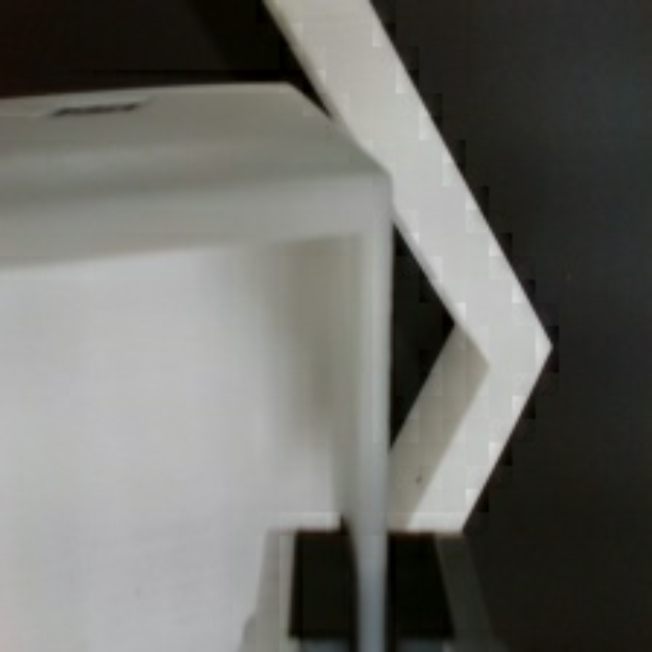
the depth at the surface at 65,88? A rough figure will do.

It's 0.16 m away.

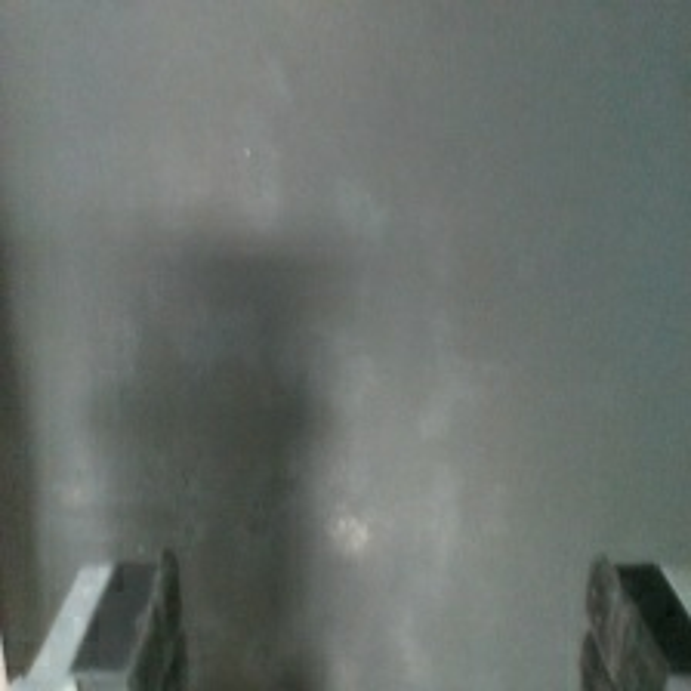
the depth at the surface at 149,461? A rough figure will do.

It's 0.17 m away.

